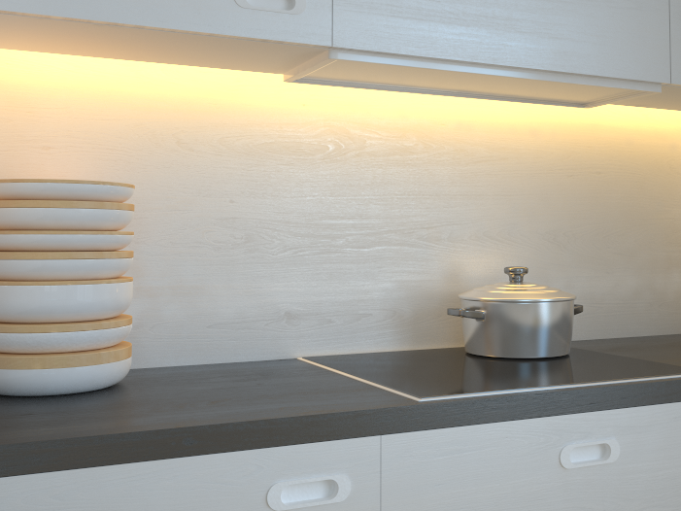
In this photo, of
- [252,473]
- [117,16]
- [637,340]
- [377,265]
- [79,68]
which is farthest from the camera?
[637,340]

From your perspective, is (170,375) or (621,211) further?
(621,211)

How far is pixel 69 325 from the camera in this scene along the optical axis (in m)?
1.45

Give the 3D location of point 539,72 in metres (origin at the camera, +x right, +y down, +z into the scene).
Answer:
(0.41, -0.37, 1.71)

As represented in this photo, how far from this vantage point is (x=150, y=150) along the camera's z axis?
1.78 m

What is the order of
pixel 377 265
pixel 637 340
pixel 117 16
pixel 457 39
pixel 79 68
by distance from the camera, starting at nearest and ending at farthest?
1. pixel 117 16
2. pixel 457 39
3. pixel 79 68
4. pixel 377 265
5. pixel 637 340

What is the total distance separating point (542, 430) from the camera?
145cm

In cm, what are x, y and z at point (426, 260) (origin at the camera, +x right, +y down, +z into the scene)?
(20, 1, 203)

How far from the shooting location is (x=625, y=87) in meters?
1.80

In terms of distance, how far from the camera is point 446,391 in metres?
1.45

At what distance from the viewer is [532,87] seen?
6.05 ft

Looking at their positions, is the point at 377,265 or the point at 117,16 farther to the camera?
the point at 377,265

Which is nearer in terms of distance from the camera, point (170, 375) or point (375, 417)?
point (375, 417)

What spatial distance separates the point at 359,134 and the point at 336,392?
0.71 meters

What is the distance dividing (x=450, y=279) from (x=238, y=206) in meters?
0.55

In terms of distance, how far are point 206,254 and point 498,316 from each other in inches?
24.8

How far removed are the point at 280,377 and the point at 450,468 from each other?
1.32 ft

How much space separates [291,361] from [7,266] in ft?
2.09

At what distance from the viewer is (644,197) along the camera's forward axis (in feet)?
7.52

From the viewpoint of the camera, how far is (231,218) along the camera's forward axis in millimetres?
1845

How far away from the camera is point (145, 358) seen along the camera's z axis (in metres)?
1.78

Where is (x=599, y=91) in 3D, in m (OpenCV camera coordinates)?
(0.58, -0.37, 1.88)

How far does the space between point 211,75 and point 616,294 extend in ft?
3.93
